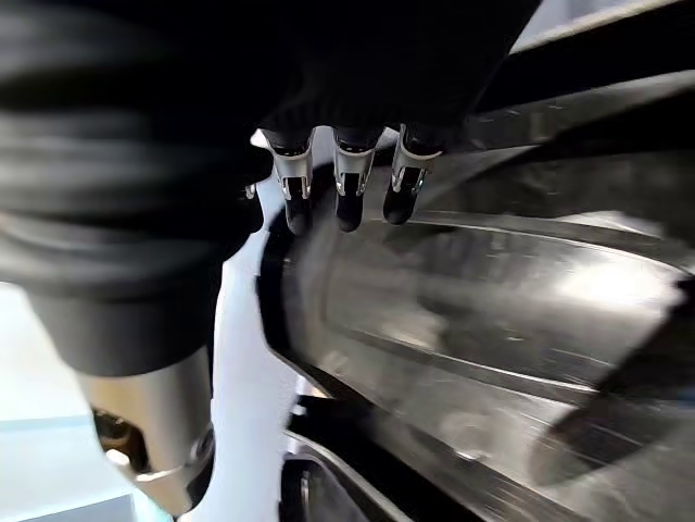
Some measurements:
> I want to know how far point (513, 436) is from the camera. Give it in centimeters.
13.4 cm
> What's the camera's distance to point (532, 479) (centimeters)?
12.9 cm
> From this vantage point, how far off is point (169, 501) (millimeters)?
82 mm
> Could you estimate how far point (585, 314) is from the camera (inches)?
5.0 in
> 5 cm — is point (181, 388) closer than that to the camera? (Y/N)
N
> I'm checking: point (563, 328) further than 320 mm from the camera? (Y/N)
N
